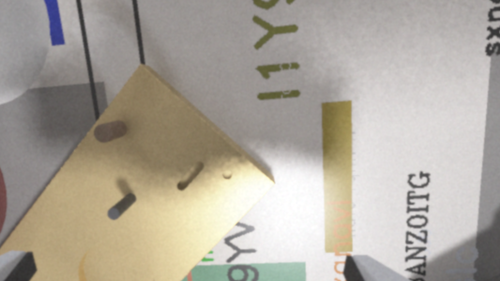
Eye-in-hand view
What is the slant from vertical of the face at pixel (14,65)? 0 deg
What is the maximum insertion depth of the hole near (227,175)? 0.3 cm
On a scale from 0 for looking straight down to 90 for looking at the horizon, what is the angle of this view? 8 deg
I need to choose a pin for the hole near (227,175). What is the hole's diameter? 0.5 cm
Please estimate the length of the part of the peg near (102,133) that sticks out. 2.0 cm
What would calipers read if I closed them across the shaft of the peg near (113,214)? 0.6 cm
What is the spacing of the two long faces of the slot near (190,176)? 0.5 cm
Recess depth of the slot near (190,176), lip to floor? 0.8 cm
